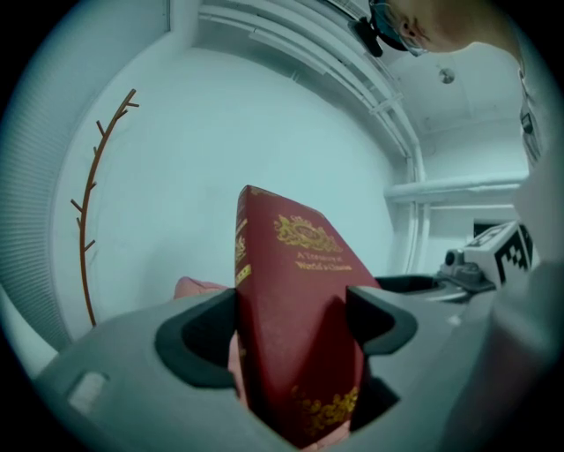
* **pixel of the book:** 299,309
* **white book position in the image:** No white book visible
